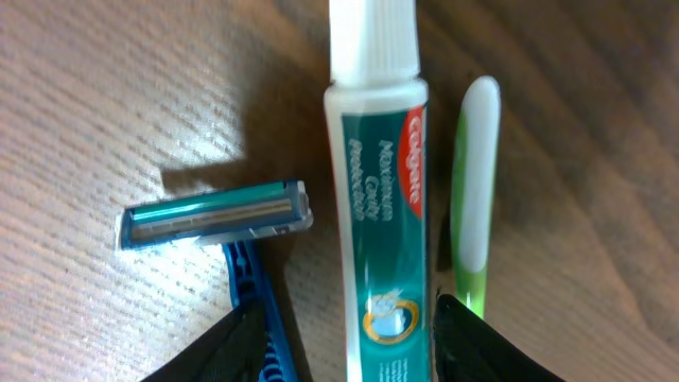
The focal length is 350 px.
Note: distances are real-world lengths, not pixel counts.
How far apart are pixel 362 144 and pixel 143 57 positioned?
58 mm

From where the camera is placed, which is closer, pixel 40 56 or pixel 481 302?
pixel 40 56

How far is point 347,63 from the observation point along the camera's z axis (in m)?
0.071

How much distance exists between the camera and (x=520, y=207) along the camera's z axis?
10.6 cm

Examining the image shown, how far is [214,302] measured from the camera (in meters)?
0.106

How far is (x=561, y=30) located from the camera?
8.8 centimetres

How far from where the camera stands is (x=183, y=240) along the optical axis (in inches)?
3.07

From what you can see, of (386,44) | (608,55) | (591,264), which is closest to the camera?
(386,44)

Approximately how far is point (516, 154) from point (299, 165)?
62mm

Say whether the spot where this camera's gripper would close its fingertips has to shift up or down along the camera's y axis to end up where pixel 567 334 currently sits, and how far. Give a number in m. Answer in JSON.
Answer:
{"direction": "down", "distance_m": 0.020}

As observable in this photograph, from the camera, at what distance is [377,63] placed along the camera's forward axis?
0.071 metres

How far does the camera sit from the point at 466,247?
0.100m

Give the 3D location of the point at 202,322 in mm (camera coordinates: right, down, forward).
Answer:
(-44, 41, 109)

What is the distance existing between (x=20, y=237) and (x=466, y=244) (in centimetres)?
12.5

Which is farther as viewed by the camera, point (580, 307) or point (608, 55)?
point (580, 307)

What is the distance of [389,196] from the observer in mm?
76

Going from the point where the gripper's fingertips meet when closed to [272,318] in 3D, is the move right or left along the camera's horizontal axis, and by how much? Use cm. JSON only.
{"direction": "left", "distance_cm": 1.9}

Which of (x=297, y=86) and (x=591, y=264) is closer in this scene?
(x=297, y=86)

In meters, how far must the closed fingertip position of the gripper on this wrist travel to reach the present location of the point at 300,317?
0.022

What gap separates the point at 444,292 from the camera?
11.4 cm

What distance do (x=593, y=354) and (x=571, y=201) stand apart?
2.78 inches

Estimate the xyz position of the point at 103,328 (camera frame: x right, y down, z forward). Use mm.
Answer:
(-74, 43, 106)

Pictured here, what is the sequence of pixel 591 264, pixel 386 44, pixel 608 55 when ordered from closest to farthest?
pixel 386 44
pixel 608 55
pixel 591 264

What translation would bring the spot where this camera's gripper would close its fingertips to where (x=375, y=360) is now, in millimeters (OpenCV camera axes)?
(11, 15, 3)

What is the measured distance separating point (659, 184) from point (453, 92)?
0.076 meters

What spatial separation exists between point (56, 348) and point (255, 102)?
3.98 inches

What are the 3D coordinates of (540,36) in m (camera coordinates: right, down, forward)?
(0.052, -0.040, 0.088)
